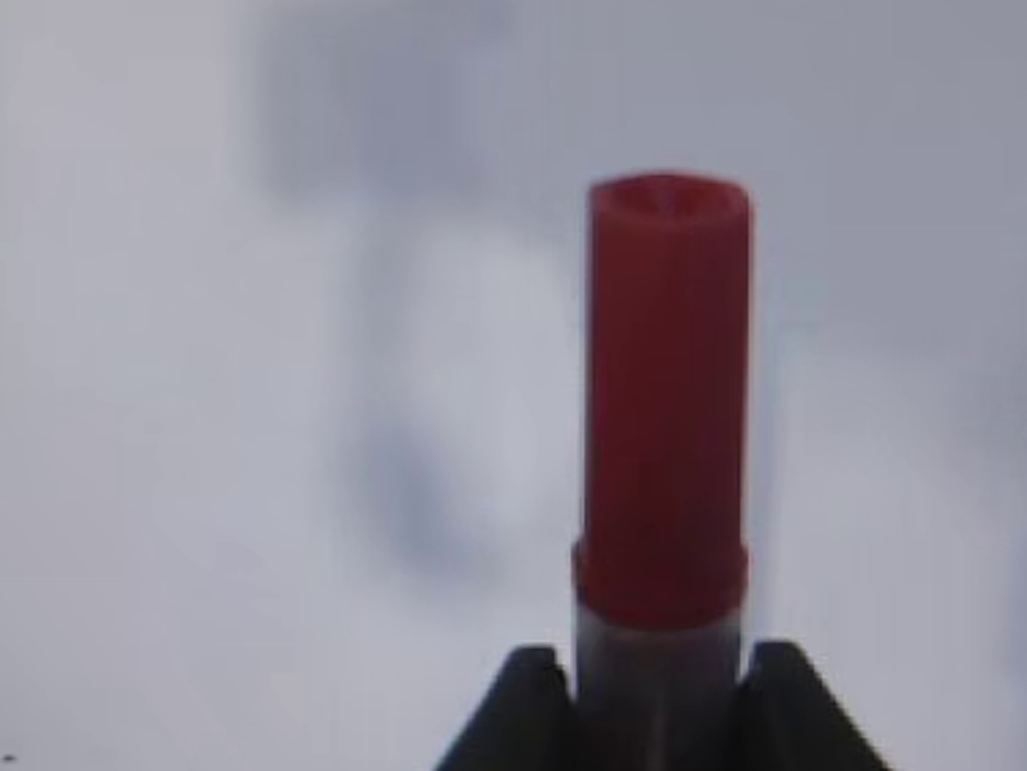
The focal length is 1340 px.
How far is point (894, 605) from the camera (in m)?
0.205
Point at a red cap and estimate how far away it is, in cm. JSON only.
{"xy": [662, 564], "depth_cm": 10.4}
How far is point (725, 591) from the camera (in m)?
0.107
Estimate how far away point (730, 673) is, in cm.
11.2
